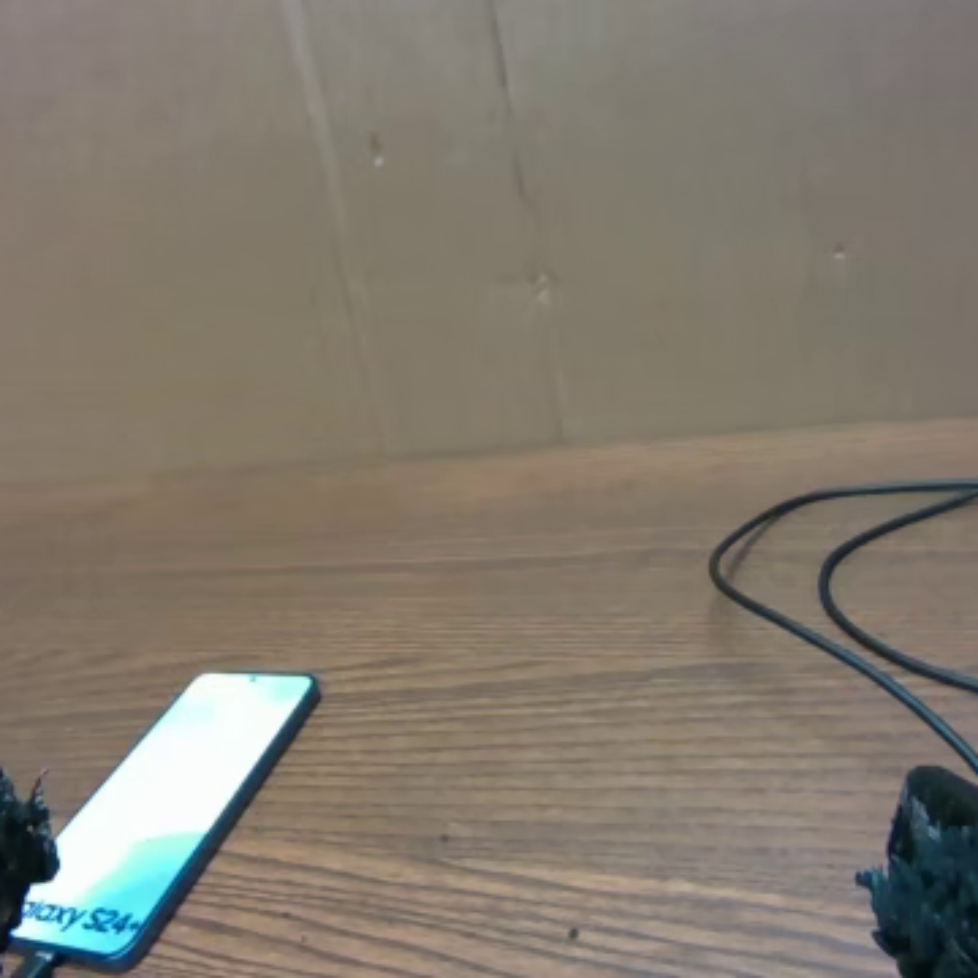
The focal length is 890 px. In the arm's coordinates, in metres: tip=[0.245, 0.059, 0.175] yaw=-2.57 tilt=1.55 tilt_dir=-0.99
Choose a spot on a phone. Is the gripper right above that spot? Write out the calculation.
Phone: pixel (139, 840)
Spot straight below the gripper: below the picture
Gap right in the picture ≈ -0.175 m
Gap up in the picture ≈ 0.189 m
Picture right, in the arm's axes = (cos(yaw), sin(yaw)) = (cos(-2.57), sin(-2.57)) = (-0.841, -0.541)
Picture up, in the arm's axes = (-sin(yaw), cos(yaw)) = (0.541, -0.841)
Move = gap right * picture right + gap up * picture up = -0.175 * (-0.841, -0.541) + 0.189 * (0.541, -0.841) = (0.249, -0.064) m
Goal = tip + move = (0.245, 0.059) + (0.249, -0.064) = (0.494, -0.005) m
Length of the move = sqrt(0.249^2 + (-0.064)^2) = 0.257 m
Lined up (within 0.02 m)? 0.257 >= 0.02, so no
